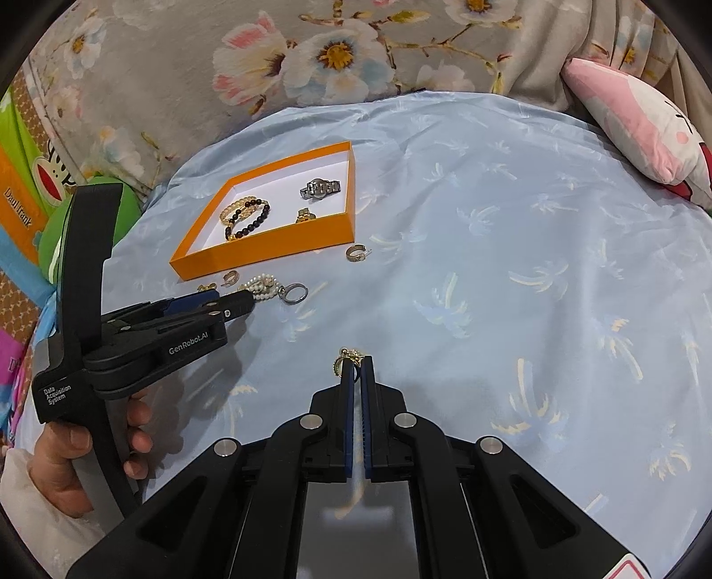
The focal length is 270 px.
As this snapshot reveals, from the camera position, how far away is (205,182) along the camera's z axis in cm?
47.0

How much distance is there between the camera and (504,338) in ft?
0.483

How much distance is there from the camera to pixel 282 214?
0.308 meters

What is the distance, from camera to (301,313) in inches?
7.84

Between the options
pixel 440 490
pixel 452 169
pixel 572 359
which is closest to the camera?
pixel 440 490

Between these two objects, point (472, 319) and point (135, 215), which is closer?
point (472, 319)

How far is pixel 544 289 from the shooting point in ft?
0.527

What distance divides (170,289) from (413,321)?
10.84 inches

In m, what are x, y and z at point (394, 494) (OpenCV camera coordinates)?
(0.017, 0.093, 0.108)

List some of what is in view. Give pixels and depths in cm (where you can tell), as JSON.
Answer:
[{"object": "orange tray", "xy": [267, 250], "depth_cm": 24.5}, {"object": "pearl bracelet", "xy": [263, 285]}, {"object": "small gold earring", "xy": [347, 359]}, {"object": "silver ring", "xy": [296, 293]}, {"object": "pink plush pillow", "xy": [645, 129]}]

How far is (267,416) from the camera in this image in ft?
0.489

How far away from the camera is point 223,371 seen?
0.179 m

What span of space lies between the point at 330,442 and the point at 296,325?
12.6cm

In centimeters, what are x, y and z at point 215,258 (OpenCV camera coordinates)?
(-14.4, -4.1, 25.1)

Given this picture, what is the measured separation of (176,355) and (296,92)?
1.842 feet

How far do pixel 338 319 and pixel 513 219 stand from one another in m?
0.181

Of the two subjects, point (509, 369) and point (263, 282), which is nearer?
point (509, 369)

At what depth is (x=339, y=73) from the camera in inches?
16.05
